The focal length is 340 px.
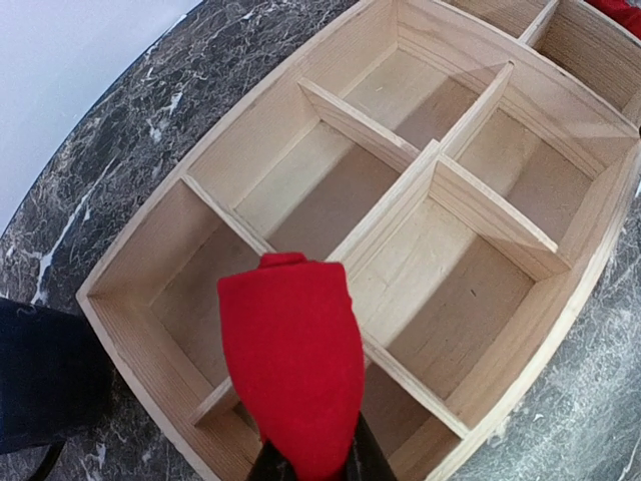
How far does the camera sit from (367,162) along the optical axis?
0.18m

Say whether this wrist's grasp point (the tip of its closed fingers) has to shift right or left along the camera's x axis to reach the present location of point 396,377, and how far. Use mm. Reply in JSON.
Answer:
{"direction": "right", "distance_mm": 24}

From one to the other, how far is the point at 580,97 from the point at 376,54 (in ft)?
0.39

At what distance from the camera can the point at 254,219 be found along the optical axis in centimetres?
18.1

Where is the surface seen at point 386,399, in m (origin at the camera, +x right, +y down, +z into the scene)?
(0.034, 0.072, 0.145)

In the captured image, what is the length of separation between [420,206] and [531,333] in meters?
0.08

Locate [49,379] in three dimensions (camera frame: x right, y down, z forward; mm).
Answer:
(-134, 70, 130)

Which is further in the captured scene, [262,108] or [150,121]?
[150,121]

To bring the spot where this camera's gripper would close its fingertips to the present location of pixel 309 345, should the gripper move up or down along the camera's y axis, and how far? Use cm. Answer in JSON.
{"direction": "up", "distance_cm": 3.0}

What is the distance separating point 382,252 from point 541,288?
0.08 meters

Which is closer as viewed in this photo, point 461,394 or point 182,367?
point 461,394

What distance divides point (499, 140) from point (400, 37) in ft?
0.29

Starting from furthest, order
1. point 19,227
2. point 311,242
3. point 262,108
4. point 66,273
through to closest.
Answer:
1. point 19,227
2. point 66,273
3. point 311,242
4. point 262,108

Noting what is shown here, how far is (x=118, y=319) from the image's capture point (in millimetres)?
142

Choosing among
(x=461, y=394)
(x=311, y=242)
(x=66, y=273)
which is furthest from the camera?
(x=66, y=273)

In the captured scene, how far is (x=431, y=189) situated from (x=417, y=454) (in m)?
0.12

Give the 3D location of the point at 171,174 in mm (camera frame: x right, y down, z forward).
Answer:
(-61, -29, 139)

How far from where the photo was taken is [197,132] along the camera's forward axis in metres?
0.21

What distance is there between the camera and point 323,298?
0.07 m

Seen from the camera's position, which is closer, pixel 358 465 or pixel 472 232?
pixel 358 465

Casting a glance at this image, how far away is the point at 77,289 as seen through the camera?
0.20 metres

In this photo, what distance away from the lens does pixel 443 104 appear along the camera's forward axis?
17.8 cm

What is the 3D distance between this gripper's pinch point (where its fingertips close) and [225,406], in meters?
0.06

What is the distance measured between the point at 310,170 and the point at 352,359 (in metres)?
0.12

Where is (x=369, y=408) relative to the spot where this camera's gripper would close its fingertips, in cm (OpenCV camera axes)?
(2.4, 2.5, 5.5)

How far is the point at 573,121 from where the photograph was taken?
5.16 inches

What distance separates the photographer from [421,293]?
15.4cm
